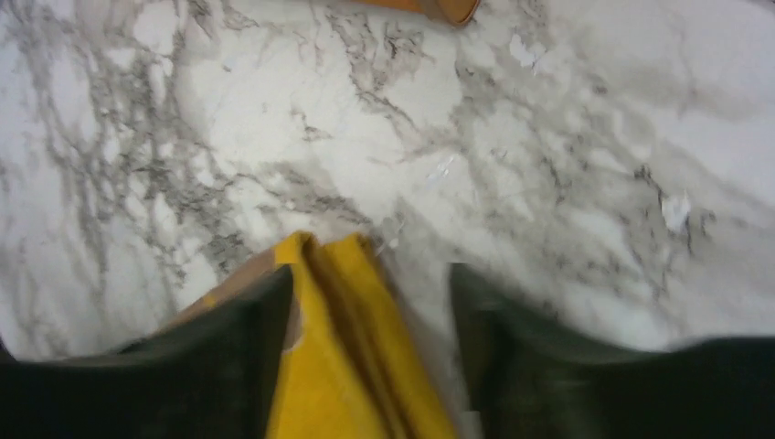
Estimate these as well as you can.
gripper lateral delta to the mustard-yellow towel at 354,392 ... Left by 0.3 inches.
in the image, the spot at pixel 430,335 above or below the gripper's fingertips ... Below.
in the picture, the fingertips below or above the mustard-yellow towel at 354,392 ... Above.
